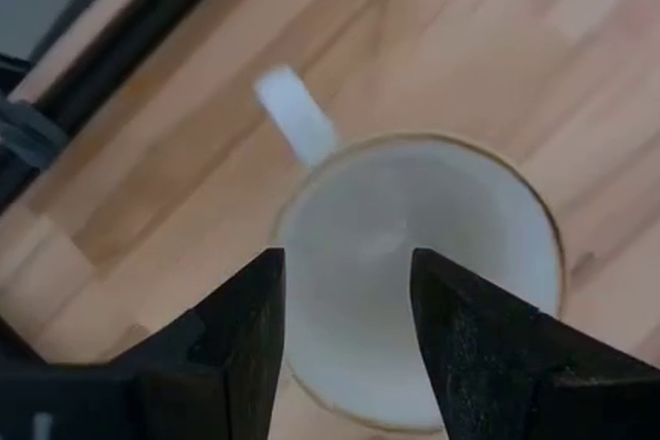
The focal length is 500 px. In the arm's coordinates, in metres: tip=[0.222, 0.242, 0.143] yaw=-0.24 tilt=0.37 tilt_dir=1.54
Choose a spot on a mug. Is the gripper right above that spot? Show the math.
Mug: at (402, 191)
Where the gripper would land: (356, 230)
Offset right in the image ≈ 0.013 m
Offset up in the image ≈ 0.020 m
Image right, in the arm's axes = (cos(yaw), sin(yaw)) = (cos(-0.24), sin(-0.24)) = (0.971, -0.238)
Image up, in the arm's axes = (-sin(yaw), cos(yaw)) = (0.238, 0.971)
Move = offset right × image right + offset up × image up = 0.013 × (0.971, -0.238) + 0.020 × (0.238, 0.971) = (0.017, 0.016) m
New position = tip + move = (0.222, 0.242) + (0.017, 0.016) = (0.239, 0.258) m
Length of the move = √(0.017² + 0.016²) = 0.023 m
Lined up (within 0.02 m)? 0.023 ≥ 0.02, so no
